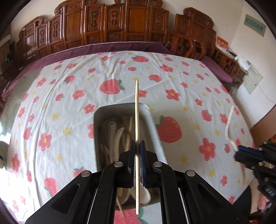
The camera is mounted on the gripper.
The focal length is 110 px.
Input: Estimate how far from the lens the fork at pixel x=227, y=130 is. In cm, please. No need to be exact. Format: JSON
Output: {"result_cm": 29}
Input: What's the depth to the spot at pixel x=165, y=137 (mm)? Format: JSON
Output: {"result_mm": 256}
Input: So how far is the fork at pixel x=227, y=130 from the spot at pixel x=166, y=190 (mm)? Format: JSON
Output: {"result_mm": 397}
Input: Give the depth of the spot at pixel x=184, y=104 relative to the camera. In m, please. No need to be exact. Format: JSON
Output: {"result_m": 0.33}
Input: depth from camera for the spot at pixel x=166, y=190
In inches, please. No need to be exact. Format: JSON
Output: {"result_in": 2}
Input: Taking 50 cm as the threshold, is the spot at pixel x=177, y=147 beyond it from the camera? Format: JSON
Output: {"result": false}
